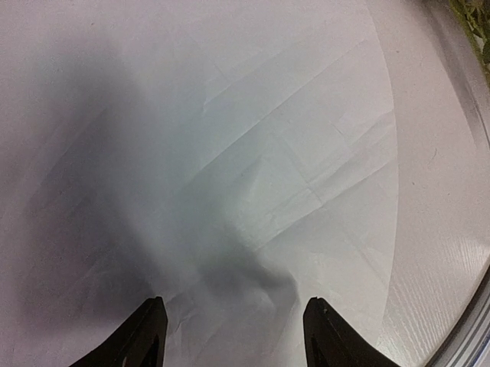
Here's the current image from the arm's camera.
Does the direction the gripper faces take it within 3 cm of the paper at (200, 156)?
no
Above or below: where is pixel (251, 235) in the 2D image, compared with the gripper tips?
above
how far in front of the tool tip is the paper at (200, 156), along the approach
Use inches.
1.3
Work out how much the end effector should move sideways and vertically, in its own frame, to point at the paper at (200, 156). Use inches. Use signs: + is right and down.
-0.6, -2.0
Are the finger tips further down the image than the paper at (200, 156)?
yes
